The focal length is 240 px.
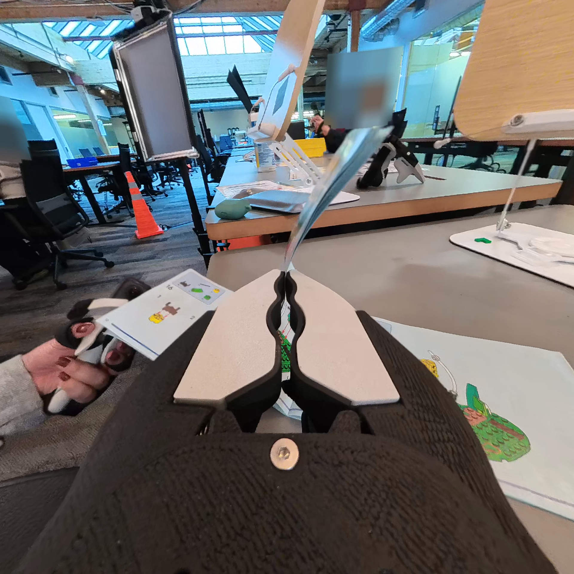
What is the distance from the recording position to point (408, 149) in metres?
0.55

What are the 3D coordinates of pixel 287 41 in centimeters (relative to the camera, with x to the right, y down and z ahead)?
(0.1, -41.5, 40.7)

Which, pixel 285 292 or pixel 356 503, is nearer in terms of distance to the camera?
pixel 356 503

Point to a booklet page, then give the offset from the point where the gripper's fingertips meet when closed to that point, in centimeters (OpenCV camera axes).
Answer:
[161,317], offset (-12.0, 3.7, 8.8)

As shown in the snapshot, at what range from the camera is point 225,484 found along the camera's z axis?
0.04m

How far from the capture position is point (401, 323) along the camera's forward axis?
0.808 ft

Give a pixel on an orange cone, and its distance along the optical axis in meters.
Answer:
(141,208), 2.790 meters

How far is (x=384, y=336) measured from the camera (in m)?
0.08

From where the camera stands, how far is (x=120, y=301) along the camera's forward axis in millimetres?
249

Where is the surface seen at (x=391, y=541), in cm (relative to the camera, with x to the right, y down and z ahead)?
(1.7, 4.1, 3.9)

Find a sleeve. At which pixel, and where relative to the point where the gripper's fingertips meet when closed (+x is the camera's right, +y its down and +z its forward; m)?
[15,397], offset (-0.279, 0.122, 0.103)

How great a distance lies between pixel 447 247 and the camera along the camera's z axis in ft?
1.27

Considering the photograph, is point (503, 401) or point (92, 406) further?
point (92, 406)

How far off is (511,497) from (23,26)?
8690mm

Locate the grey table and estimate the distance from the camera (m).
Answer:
[404,279], 0.317 m

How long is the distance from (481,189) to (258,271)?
1.610ft

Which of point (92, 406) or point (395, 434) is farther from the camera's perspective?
point (92, 406)

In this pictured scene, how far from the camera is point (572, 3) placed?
10.19 inches

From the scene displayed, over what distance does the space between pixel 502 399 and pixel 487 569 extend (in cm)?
18.6

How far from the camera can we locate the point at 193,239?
2.73 m

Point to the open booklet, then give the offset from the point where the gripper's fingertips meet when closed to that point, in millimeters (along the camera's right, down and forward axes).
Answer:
[481,404], offset (138, 90, 25)

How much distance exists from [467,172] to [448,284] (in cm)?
60.4
